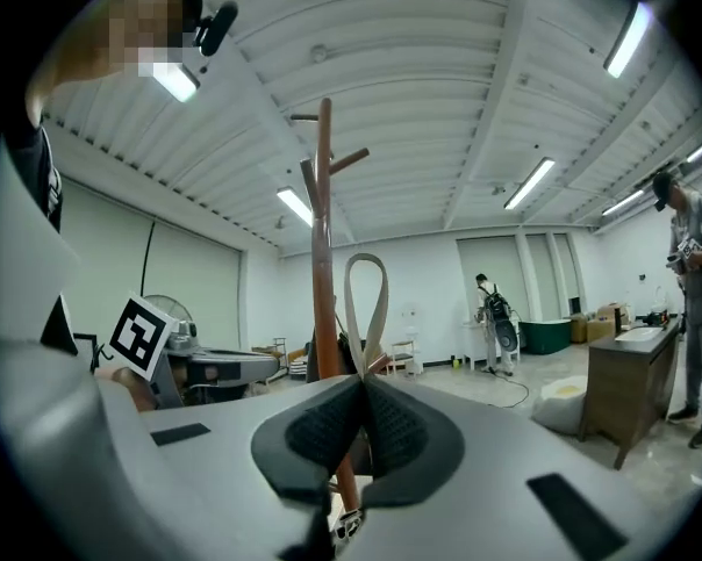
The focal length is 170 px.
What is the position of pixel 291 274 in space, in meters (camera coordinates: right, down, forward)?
(-1.760, -0.176, 5.094)

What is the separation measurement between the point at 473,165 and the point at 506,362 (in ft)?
11.192

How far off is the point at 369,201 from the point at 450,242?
7.679ft

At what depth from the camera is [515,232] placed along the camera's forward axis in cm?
366.0

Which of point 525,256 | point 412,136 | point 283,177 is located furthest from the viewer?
point 525,256

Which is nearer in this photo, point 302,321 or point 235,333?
point 235,333

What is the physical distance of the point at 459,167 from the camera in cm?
236.2

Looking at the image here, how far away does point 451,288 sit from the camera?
3785mm

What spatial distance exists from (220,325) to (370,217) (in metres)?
4.134

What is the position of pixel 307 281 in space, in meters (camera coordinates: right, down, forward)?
(-1.226, 0.030, 4.920)

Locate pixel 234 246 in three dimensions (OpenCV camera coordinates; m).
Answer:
(-2.753, -0.807, 3.767)

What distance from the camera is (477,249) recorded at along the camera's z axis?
393.0cm

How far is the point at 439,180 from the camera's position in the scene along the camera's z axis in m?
2.712

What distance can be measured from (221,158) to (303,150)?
3.927 ft

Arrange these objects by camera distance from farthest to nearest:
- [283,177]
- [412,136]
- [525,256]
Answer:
[525,256]
[283,177]
[412,136]

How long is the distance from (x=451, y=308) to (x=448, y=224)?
198.5cm

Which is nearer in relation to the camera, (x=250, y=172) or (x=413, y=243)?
(x=250, y=172)

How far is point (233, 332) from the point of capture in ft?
11.895

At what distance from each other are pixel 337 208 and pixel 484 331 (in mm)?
3827

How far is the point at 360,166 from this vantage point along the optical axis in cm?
247.4

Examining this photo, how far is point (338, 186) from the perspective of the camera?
9.454 ft

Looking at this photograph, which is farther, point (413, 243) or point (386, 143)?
point (413, 243)

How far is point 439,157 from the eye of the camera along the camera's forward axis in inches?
87.10
